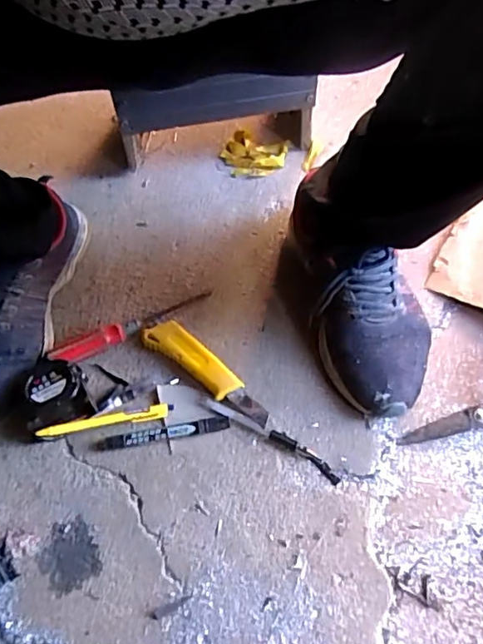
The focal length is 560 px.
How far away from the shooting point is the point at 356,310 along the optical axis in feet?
1.816

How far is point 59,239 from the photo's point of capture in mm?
612

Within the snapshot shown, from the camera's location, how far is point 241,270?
0.675 metres

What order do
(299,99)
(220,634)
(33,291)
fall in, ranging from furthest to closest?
(299,99), (33,291), (220,634)

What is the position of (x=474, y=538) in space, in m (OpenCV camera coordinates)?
(0.209, 0.194, 0.513)

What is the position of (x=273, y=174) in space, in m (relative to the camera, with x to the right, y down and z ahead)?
(0.042, -0.196, 0.744)

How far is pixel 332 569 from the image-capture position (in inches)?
19.74

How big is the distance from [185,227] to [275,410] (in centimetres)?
26.9

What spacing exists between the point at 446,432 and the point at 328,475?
126 millimetres

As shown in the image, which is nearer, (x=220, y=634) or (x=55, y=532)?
(x=220, y=634)

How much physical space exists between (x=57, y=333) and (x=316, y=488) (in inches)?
13.12

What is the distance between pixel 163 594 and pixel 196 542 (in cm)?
5.1

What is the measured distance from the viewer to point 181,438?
1.863 ft

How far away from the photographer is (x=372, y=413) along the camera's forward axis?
551 millimetres

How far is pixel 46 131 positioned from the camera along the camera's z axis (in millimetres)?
805

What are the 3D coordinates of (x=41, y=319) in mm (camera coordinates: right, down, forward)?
(-222, -2, 618)

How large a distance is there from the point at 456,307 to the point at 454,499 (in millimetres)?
210

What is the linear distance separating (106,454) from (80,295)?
0.202 m

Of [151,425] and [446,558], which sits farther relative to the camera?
[151,425]

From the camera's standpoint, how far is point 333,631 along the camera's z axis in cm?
47.8

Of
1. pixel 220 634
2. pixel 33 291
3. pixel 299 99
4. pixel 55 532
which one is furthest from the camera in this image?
pixel 299 99

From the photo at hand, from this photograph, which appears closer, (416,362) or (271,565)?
(271,565)

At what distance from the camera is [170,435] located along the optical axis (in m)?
0.560
